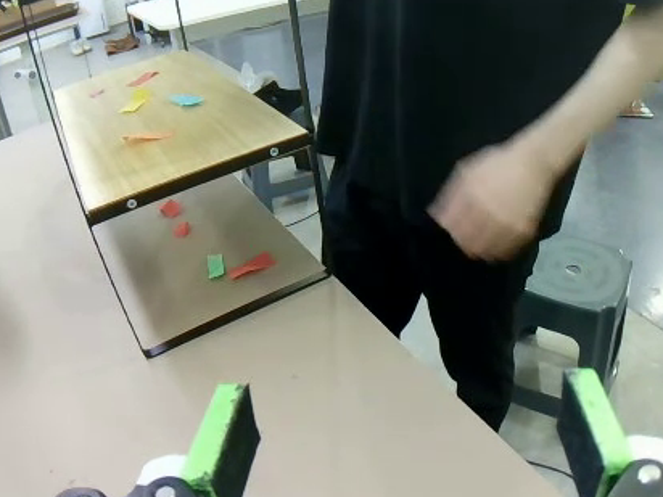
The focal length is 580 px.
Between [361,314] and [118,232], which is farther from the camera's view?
[118,232]

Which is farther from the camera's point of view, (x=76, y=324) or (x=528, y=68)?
(x=76, y=324)

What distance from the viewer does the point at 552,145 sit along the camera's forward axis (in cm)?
50.7

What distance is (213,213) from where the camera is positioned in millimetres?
730

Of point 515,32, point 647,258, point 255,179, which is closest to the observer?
point 515,32

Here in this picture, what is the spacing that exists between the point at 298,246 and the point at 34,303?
31.7cm

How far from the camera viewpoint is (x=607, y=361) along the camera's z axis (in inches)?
47.82

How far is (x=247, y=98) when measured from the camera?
0.589 meters

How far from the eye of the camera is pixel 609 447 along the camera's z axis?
98 mm

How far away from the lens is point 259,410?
0.465 meters

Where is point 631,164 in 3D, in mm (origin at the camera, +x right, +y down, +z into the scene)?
(1358, -376, 2369)

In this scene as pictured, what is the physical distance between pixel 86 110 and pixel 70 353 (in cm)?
28.5

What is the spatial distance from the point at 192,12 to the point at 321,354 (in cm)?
167.8

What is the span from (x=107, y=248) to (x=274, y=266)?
0.755 feet

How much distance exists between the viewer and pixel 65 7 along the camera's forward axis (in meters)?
2.131

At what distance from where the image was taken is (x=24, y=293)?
0.631 m

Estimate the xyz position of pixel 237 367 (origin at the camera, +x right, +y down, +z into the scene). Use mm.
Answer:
(-85, 106, 508)

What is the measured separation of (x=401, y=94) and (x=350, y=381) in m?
0.314

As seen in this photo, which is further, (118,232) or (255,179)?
(255,179)

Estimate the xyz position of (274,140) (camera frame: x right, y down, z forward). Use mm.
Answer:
(-50, -93, 497)

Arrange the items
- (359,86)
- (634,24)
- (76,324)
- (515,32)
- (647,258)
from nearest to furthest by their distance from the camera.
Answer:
(634,24), (515,32), (76,324), (359,86), (647,258)

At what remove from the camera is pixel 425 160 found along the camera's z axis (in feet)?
2.086

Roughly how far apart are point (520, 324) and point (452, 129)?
797mm
